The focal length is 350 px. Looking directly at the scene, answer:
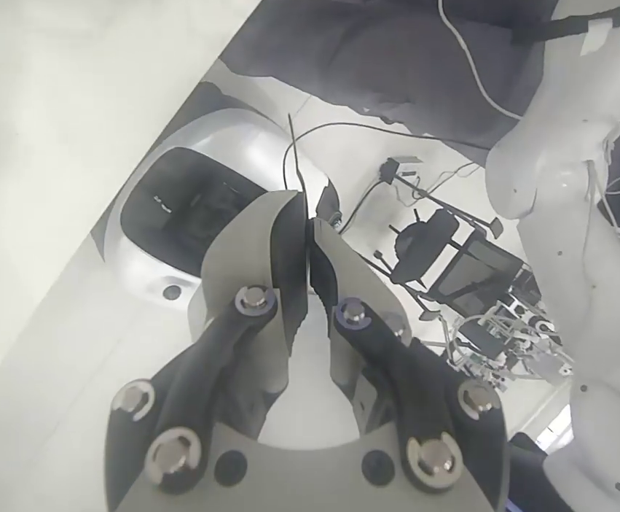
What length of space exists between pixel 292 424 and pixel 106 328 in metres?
1.208

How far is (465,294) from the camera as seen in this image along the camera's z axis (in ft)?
7.063

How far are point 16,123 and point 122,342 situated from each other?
1.335 meters

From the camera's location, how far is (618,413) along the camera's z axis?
0.902 ft

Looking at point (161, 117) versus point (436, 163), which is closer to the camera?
point (161, 117)

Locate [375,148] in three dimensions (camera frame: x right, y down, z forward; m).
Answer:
(0.337, -0.550, 1.748)

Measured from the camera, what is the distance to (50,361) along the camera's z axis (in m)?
1.262

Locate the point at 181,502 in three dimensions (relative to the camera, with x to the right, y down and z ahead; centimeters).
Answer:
(-2.1, 4.1, 5.9)

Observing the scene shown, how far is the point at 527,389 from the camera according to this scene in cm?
392.4

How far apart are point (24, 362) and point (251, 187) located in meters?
1.045

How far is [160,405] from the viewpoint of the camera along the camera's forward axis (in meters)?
0.074

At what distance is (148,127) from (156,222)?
0.622 m

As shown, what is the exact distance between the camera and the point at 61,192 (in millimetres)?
331

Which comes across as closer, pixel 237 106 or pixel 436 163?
pixel 237 106

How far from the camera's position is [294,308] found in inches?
3.97

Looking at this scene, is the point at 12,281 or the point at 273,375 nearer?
the point at 273,375

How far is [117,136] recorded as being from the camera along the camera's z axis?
1.083 ft

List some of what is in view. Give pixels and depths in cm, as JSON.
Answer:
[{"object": "thin black strap", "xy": [296, 161], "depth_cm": 96.5}]
